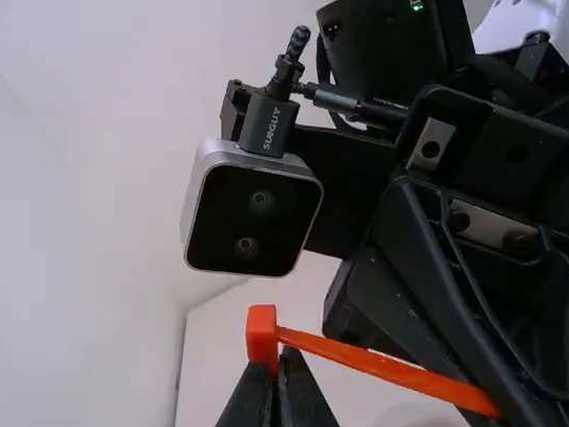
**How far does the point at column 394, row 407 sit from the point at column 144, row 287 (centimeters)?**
around 59.0 centimeters

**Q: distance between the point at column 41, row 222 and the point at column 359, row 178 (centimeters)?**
around 68.0 centimeters

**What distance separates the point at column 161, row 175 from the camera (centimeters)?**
around 88.2 centimeters

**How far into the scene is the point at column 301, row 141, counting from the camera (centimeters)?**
around 14.7 centimeters

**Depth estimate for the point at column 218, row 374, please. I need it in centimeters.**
around 75.0 centimeters

